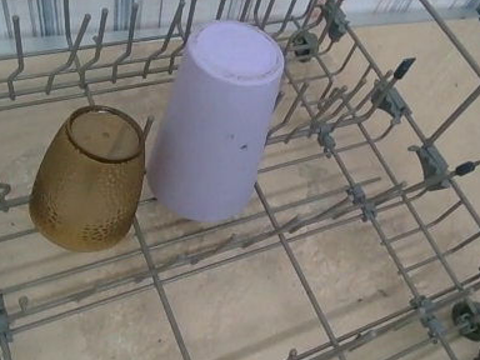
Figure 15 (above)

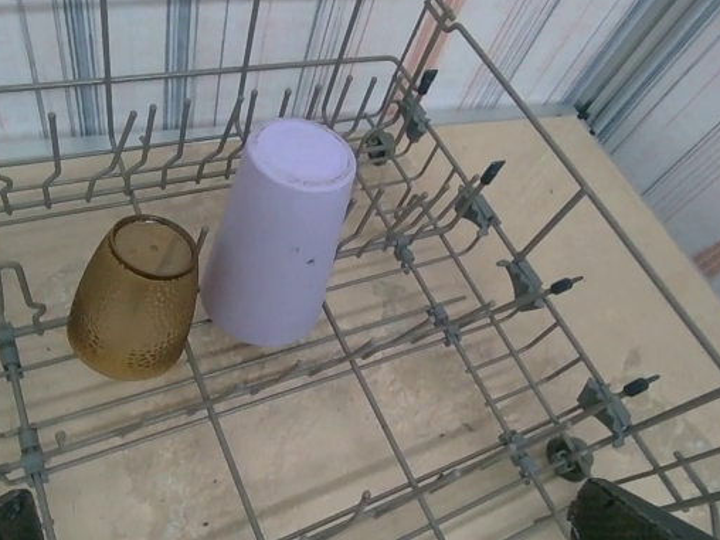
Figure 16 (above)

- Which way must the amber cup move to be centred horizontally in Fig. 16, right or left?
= right
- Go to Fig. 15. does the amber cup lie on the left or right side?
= left
